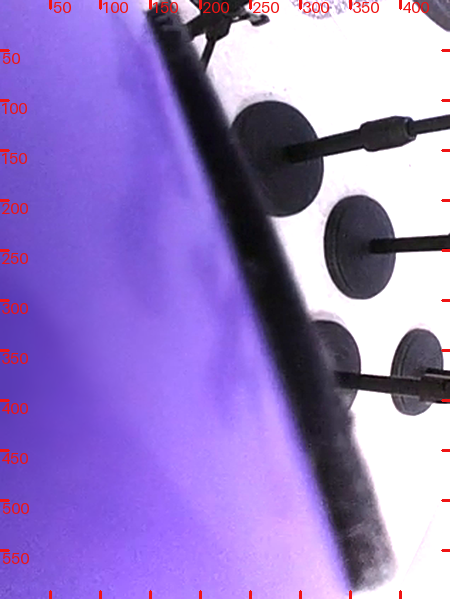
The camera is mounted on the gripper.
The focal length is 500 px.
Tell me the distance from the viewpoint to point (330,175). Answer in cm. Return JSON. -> {"answer_cm": 50}
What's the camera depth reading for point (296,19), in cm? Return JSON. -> {"answer_cm": 47}
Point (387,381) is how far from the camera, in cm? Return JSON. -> {"answer_cm": 42}
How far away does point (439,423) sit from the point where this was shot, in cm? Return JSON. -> {"answer_cm": 67}
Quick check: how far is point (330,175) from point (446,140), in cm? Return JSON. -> {"answer_cm": 21}
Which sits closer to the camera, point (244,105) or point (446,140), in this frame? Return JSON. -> {"answer": "point (244,105)"}
